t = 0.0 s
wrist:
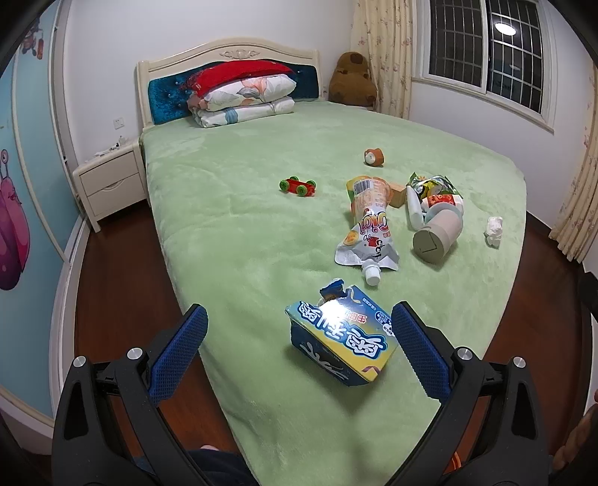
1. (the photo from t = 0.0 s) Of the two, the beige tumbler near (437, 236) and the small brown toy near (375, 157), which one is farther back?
That would be the small brown toy.
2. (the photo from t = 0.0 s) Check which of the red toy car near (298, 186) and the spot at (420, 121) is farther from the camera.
The spot at (420, 121) lies farther out.
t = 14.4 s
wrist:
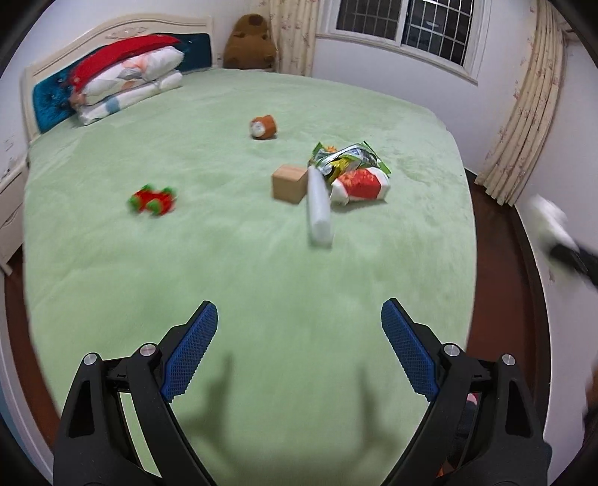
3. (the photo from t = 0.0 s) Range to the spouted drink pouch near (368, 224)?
0.263 meters.
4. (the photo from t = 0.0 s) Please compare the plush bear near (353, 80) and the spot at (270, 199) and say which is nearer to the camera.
The spot at (270, 199) is the nearer one.
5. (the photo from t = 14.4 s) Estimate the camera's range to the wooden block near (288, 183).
About 0.260 meters from the camera.
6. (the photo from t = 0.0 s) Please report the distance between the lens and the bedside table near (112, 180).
I'd say 1.102 meters.
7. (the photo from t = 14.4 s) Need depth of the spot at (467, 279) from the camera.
Around 0.225 meters.
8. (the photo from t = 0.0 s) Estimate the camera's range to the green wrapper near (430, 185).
The camera is 0.368 meters from the green wrapper near (430, 185).
